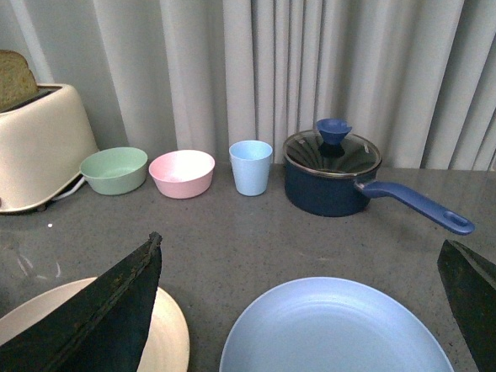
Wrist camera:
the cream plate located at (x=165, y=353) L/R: left
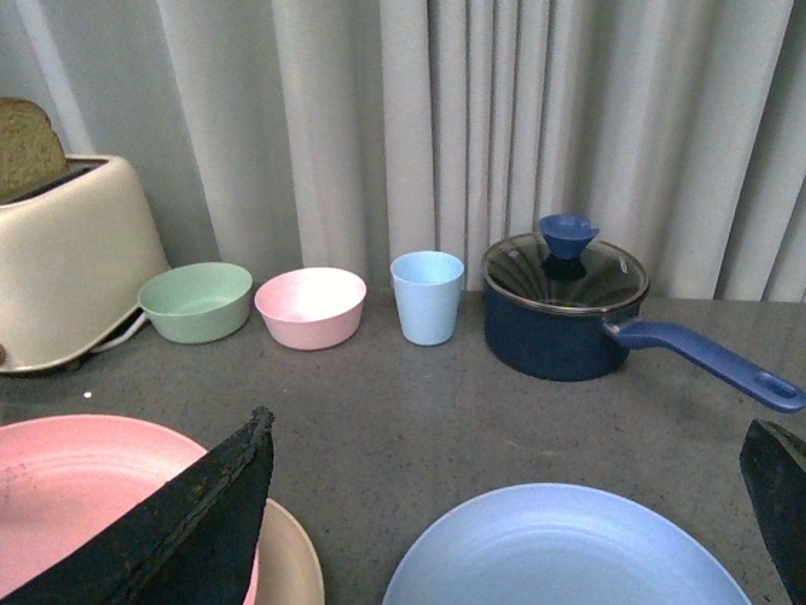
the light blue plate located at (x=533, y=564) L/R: right
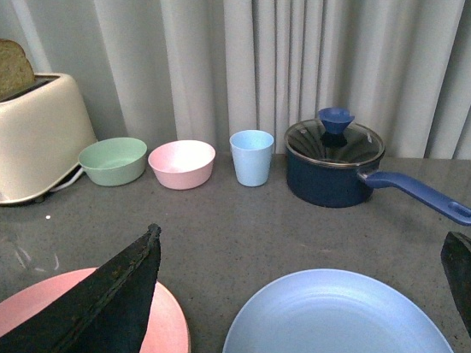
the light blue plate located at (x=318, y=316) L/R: right
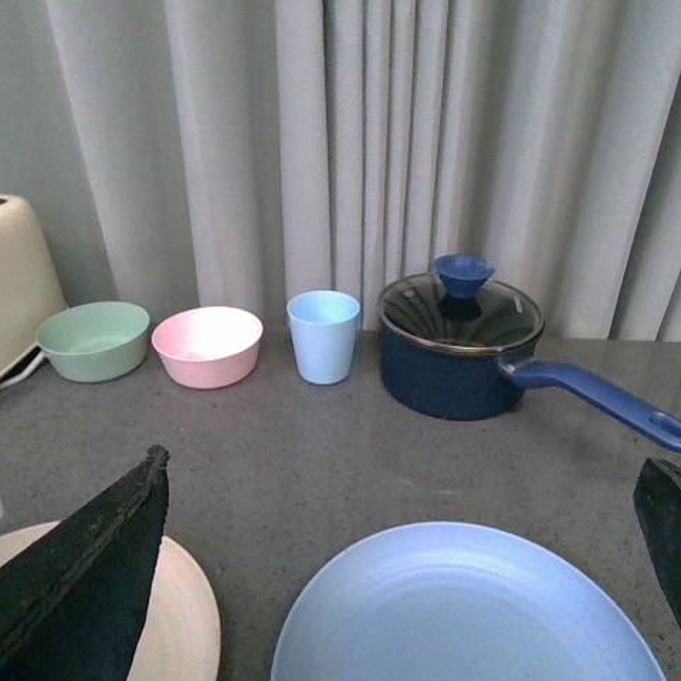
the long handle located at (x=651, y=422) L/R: right
